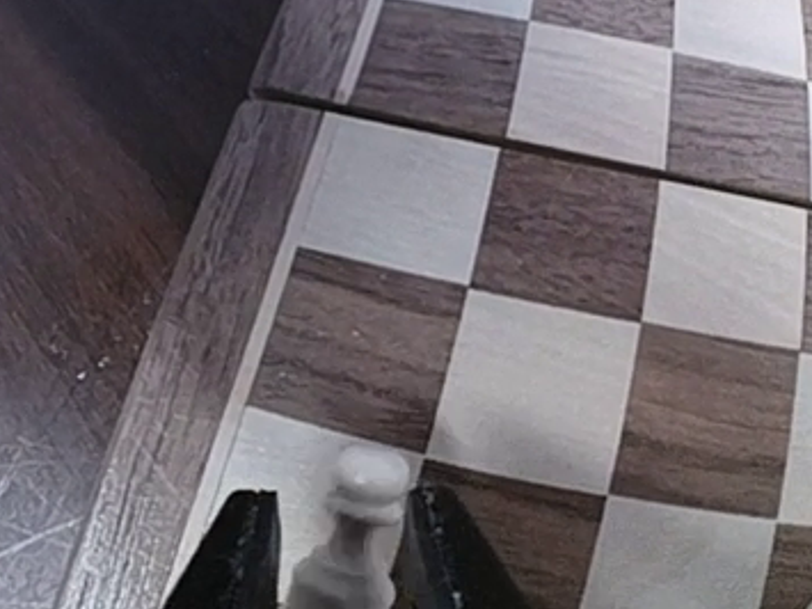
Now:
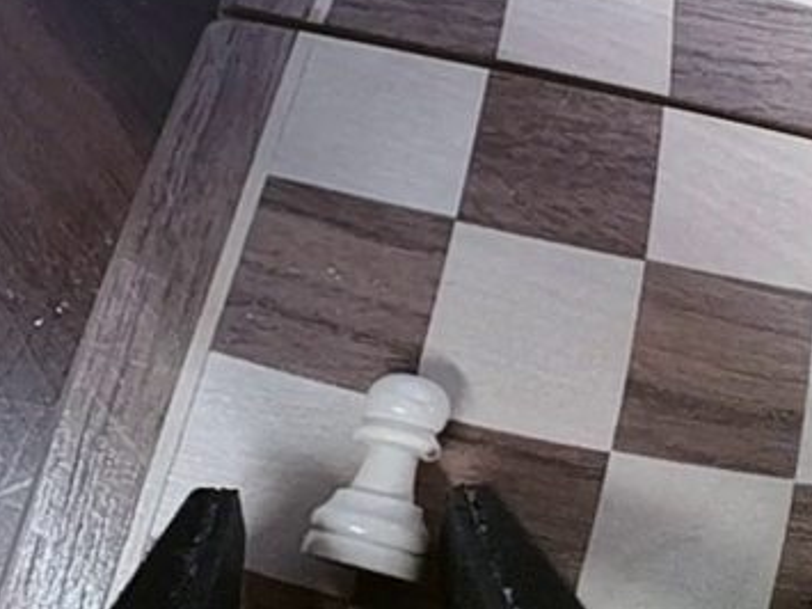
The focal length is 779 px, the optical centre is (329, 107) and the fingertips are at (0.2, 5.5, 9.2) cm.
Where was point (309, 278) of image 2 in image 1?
[336, 340]
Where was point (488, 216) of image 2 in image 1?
[498, 284]
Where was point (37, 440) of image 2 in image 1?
[81, 485]
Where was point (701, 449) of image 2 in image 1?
[690, 493]
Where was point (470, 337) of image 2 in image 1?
[481, 393]
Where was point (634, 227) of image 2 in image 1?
[631, 293]
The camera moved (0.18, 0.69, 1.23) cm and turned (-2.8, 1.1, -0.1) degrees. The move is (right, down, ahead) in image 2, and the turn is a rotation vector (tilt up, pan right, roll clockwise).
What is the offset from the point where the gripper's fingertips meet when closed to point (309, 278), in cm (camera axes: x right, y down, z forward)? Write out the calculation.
Same point in image 1: (336, 340)
Lens distortion: too large to triangulate
Depth ≈ 11.6 cm
Right of the camera = (x - centre x) * depth / focal length = (309 - 329) * 11.6 / 779 = -0.3 cm
Down from the camera = (y - centre y) * depth / focal length = (278 - 107) * 11.6 / 779 = 2.5 cm
From the fingertips = (right, down, depth) - fingertips = (-0.3, 2.5, 11.6) - (0.2, 5.5, 9.2) = (-0.5, -3.0, 2.4) cm
Would closing now pinch that exact spot? no
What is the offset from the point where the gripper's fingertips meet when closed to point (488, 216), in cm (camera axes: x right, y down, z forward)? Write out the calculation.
Same point in image 1: (498, 284)
Lens distortion: too large to triangulate
Depth ≈ 11.8 cm
Right of the camera = (x - centre x) * depth / focal length = (488 - 329) * 11.8 / 779 = 2.4 cm
Down from the camera = (y - centre y) * depth / focal length = (216 - 107) * 11.8 / 779 = 1.7 cm
From the fingertips = (right, down, depth) - fingertips = (2.4, 1.7, 11.8) - (0.2, 5.5, 9.2) = (2.2, -3.8, 2.6) cm
Would closing now pinch that exact spot? no
